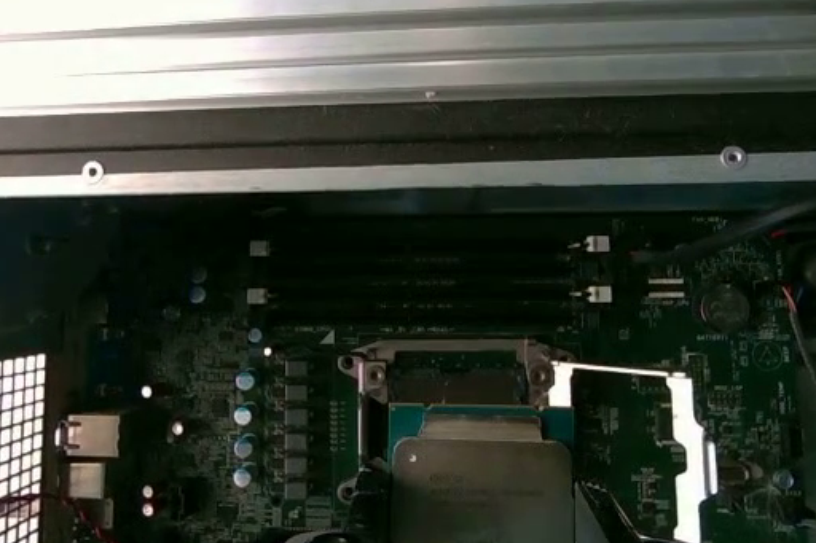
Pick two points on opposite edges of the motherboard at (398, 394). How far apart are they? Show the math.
Real size ≈ 30.9 cm
Edges: (86, 392), (794, 397)
Size in pixels = √((794 − 86)² + (397 − 392)²) = 708 px
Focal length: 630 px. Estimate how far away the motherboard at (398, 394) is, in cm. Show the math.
Depth = focal length × real size ÷ size in pixels = 630 × 30.9 ÷ 708 = 27.5 cm
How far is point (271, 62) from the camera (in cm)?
31.4
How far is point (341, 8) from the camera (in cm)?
31.4
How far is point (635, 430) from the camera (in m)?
0.272
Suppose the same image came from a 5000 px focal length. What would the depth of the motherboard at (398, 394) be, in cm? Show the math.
Depth = focal length × real size ÷ size in pixels = 5000 × 30.9 ÷ 708 = 218.2 cm
